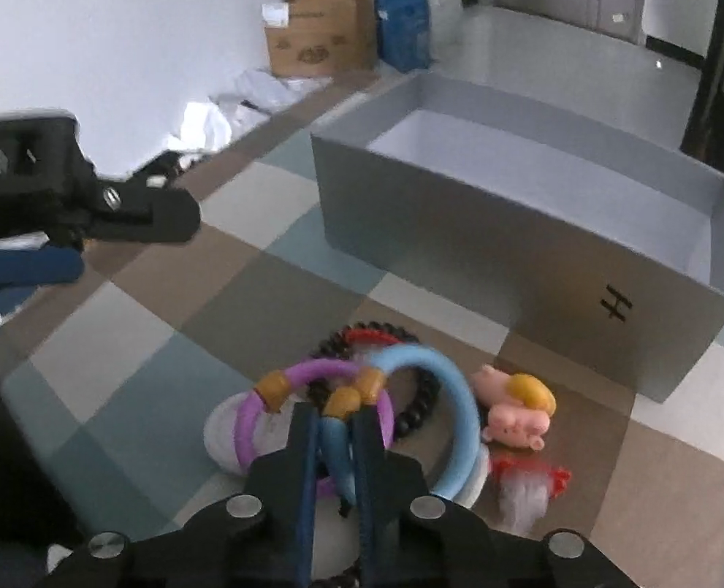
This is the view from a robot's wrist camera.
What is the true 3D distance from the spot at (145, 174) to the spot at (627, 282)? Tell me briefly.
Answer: I'd say 42.2 inches.
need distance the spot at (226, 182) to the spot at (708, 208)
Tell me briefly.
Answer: Around 11.0 inches, point to point.
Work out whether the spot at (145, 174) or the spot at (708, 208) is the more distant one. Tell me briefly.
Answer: the spot at (145, 174)
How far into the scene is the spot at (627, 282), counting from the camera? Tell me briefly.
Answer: That's 5.3 inches.
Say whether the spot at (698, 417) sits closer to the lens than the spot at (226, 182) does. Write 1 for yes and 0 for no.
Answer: 1
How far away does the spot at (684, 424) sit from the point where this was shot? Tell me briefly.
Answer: Depth: 5.8 inches.
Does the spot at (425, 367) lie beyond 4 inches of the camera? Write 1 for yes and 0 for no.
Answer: 1
